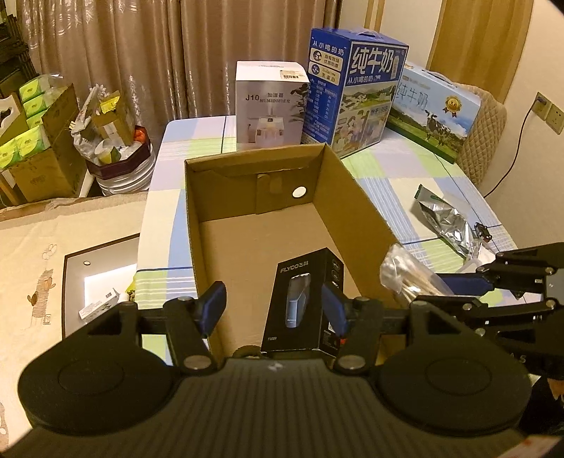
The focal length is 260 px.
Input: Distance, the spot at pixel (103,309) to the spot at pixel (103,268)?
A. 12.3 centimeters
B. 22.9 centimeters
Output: A.
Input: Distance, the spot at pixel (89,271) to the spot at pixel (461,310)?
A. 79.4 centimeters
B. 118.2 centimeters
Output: A.
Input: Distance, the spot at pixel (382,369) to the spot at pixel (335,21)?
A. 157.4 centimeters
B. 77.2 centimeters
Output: A.
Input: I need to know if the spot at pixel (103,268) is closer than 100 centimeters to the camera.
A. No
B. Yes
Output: B.
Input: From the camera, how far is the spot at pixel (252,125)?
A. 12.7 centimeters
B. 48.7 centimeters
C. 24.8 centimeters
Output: B.
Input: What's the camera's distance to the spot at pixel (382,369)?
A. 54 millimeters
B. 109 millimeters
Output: A.
